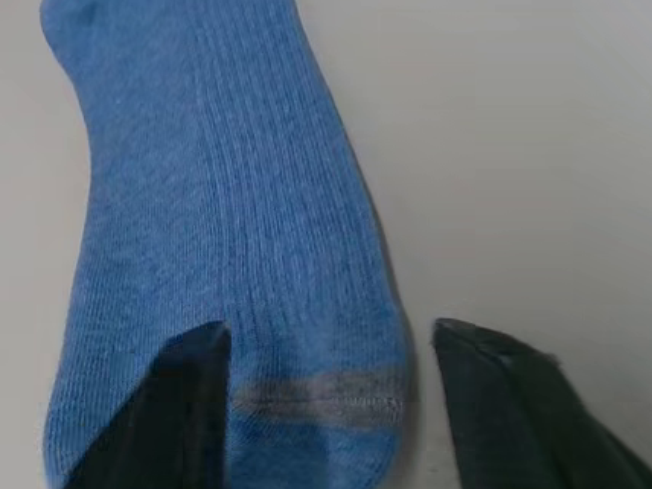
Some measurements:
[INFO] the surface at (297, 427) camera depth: 9.9 centimetres
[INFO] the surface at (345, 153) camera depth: 12.2 centimetres
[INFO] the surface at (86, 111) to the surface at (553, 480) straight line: 15.3 centimetres
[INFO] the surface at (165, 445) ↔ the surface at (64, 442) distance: 7.4 centimetres
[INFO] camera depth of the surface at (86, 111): 16.8 centimetres
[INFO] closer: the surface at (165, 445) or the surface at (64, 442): the surface at (165, 445)
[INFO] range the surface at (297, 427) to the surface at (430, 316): 3.1 centimetres
